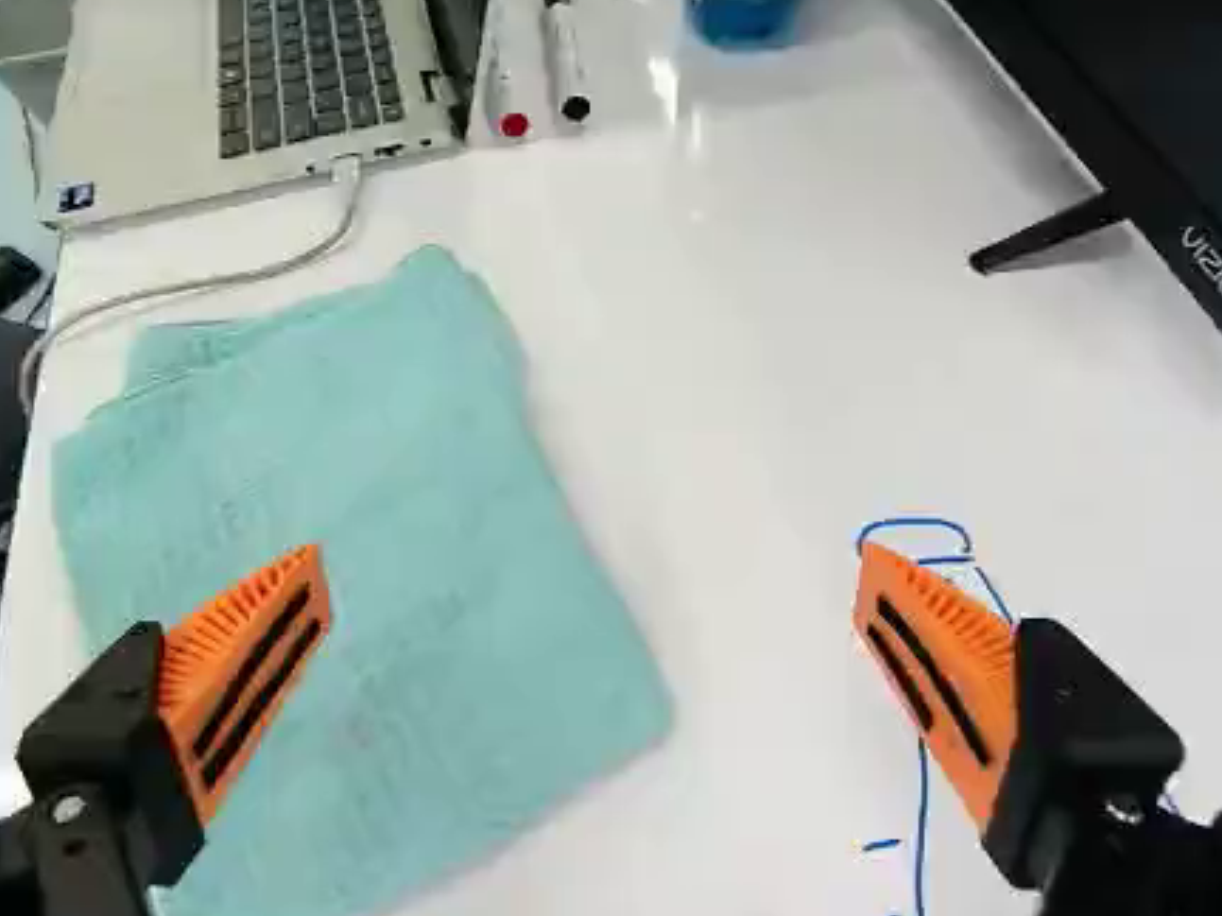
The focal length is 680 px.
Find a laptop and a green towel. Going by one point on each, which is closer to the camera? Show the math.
Laptop: pixel (282, 32), depth ≈ 41.9 cm
Green towel: pixel (483, 682), depth ≈ 23.0 cm
Comparison: 23.0 < 41.9
Answer: green towel
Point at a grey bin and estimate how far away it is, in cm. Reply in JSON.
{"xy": [24, 38], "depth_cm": 123.2}
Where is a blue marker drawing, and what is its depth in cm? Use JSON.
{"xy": [925, 526], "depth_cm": 26.7}
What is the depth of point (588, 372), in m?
0.31
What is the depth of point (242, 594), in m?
0.15
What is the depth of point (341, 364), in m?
0.29
